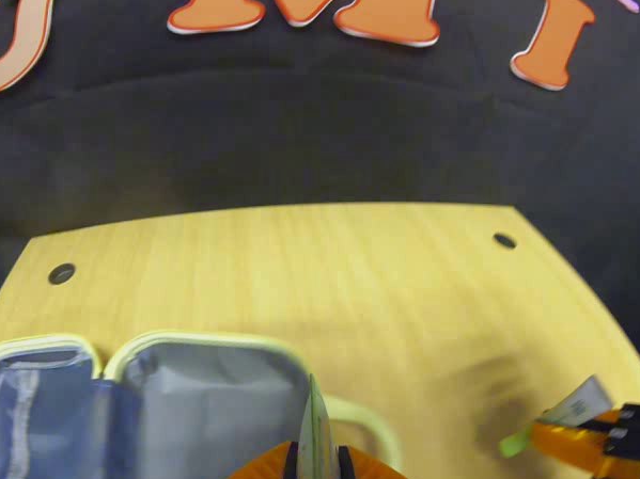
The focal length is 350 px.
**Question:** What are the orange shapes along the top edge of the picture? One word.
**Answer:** Letters

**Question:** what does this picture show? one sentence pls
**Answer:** It shows a wooden tabletop with an open grey case and orange gripper parts, in front of a black cloth with orange letters.

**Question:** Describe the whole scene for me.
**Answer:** A light wooden table stands in front of a black cloth with orange letters on it. An open grey case with pale yellow-green edging sits at the lower left, with blue denim-like fabric in its left part. Orange gripper parts show at the bottom and at the right, where one holds a small whitish item with a green end.

**Question:** What's the range from the camera to the suitcase at x=128, y=425?
**Answer:** 26.1 cm.

**Question:** distance between the point at x=576, y=405 and the suitcase at x=128, y=425?
**Answer:** 43.1 cm.

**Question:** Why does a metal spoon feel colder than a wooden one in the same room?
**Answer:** Metal conducts heat away from your hand faster than wood does.

**Question:** Tell me how far into the scene the point at x=576, y=405 sits, measured from the camera.
**Answer:** 19.5 cm.

**Question:** Estimate the camera's range to the point at x=316, y=457.
**Answer:** 9.5 cm.

